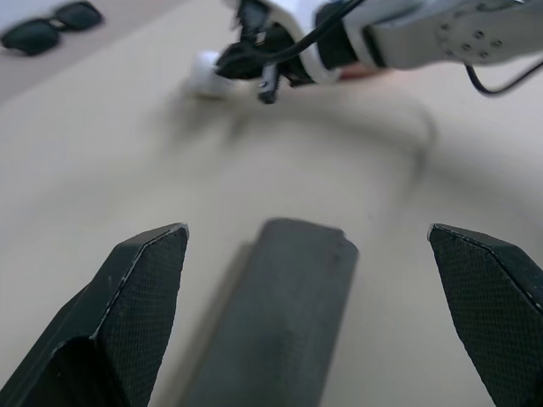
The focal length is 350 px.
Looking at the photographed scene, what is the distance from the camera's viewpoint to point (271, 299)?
170mm

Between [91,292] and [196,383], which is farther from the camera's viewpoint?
[196,383]

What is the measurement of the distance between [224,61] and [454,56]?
0.583 feet

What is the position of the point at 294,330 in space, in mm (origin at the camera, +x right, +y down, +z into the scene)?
(11, 59, 161)

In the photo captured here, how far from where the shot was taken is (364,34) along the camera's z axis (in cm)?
24.8

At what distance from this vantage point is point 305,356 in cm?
15.6

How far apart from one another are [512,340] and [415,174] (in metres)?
0.212

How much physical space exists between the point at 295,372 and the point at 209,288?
78 millimetres

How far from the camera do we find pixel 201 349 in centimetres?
18.5

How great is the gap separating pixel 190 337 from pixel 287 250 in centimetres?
7.1

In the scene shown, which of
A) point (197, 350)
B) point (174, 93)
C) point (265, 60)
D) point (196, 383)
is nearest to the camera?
point (196, 383)

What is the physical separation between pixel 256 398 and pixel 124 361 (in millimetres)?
96

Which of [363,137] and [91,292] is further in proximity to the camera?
[363,137]

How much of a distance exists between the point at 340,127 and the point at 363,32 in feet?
0.264

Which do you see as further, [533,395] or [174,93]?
[174,93]

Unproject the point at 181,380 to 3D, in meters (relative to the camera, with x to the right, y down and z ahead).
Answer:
(-0.046, 0.090, 0.176)

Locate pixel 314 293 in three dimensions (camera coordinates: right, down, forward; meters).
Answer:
(0.021, 0.045, 0.173)

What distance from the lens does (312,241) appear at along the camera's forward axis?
0.628 feet

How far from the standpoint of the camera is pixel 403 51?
0.810ft

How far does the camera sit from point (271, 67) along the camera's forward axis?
0.276m

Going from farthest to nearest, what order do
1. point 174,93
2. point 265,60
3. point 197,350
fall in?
1. point 174,93
2. point 265,60
3. point 197,350

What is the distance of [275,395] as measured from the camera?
5.61 inches

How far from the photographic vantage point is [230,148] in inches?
11.56
